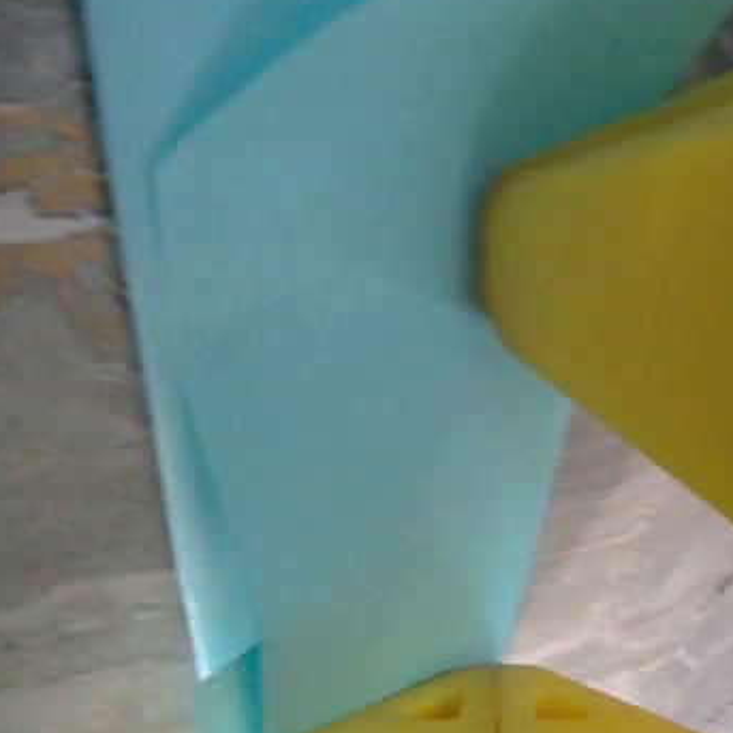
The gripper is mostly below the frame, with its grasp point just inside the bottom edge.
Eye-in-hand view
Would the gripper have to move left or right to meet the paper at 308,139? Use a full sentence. Horizontally, the paper at 308,139 is offset from the gripper to the left.
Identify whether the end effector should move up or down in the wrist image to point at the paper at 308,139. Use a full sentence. Aiming the end effector at the paper at 308,139 requires, in the camera image, a move up.
